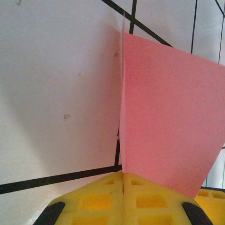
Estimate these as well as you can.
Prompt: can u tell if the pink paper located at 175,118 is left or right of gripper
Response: Right.

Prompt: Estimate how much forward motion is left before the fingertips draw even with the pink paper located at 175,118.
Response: 5.1 cm.

